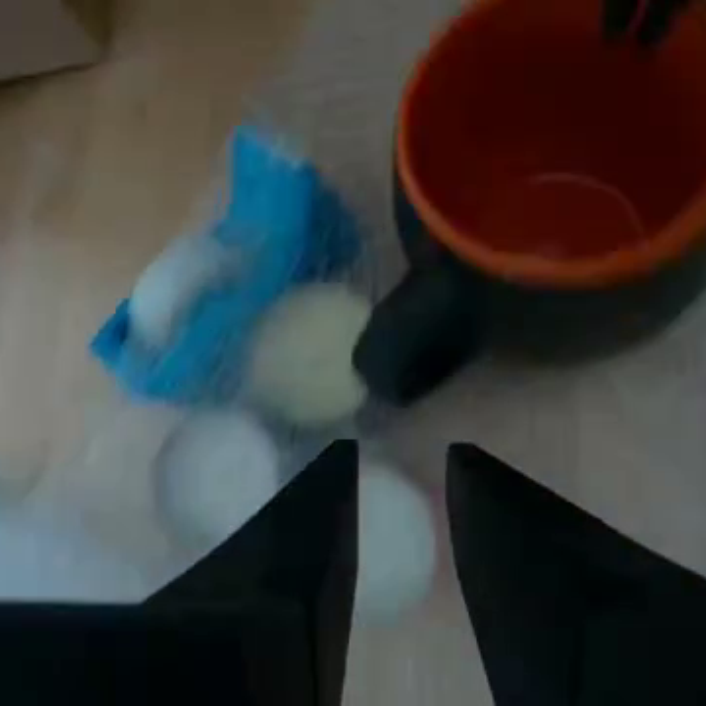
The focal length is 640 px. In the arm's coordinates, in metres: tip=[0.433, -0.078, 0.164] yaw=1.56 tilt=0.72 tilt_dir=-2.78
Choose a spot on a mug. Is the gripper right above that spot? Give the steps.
Mug: pixel (577, 136)
Where the gripper would land: (485, 520)
Offset right in the picture ≈ 0.044 m
Offset up in the picture ≈ 0.115 m
Picture right, in the arm's axes = (cos(yaw), sin(yaw)) = (cos(1.56), sin(1.56)) = (0.011, 1.000)
Picture up, in the arm's axes = (-sin(yaw), cos(yaw)) = (-1.000, 0.011)
Move = offset right × picture right + offset up × picture up = 0.044 × (0.011, 1.000) + 0.115 × (-1.000, 0.011) = (-0.115, 0.045) m
New position = tip + move = (0.433, -0.078) + (-0.115, 0.045) = (0.318, -0.033) m
Distance to move = √((-0.115)² + 0.045²) = 0.123 m
Lined up (within 0.02 m)? 0.123 ≥ 0.02, so no
